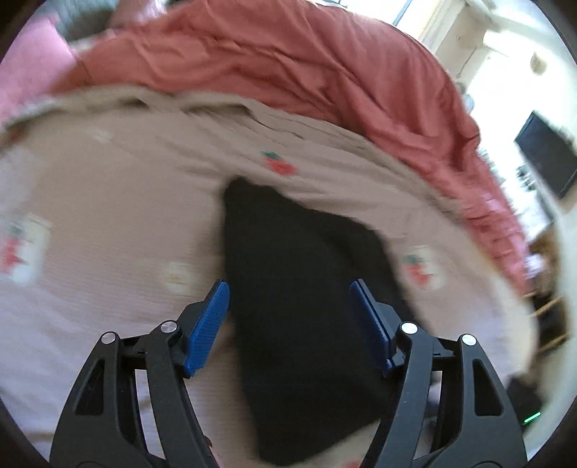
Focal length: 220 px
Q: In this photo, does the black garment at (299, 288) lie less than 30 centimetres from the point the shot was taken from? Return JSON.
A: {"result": true}
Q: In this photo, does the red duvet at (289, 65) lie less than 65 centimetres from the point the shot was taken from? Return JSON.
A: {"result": true}
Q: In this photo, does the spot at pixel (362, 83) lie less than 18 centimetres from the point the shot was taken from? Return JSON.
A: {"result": false}
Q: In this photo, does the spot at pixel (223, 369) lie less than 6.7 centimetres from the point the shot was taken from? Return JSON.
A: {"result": false}
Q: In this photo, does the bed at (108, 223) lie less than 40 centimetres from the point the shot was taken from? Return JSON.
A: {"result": true}
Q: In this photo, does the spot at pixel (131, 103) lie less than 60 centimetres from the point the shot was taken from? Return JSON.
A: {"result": true}
